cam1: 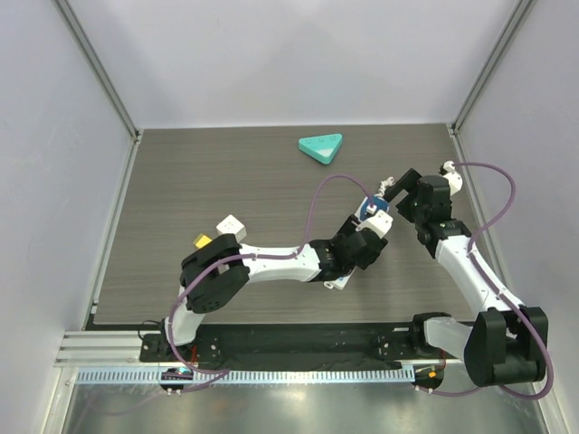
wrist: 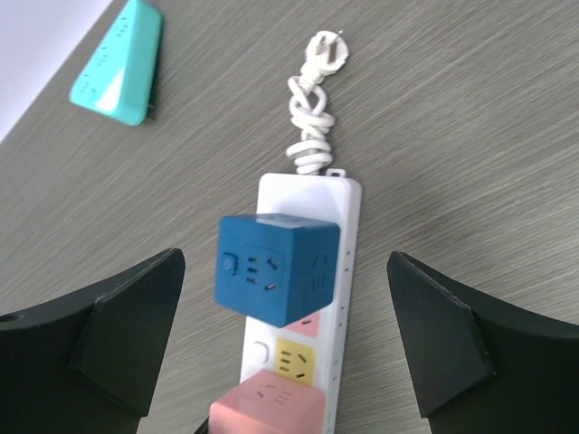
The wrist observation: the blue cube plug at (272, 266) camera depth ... 210 mm
